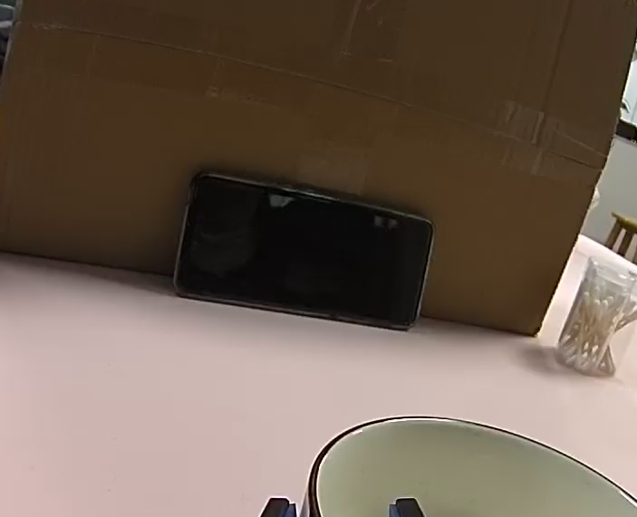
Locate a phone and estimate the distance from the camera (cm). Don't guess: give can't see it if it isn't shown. (x=304, y=249), 43.8 centimetres
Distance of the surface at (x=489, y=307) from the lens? 51.1 centimetres
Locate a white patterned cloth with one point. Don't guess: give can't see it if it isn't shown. can't see it
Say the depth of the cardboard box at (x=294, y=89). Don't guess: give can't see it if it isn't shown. 42.2 centimetres
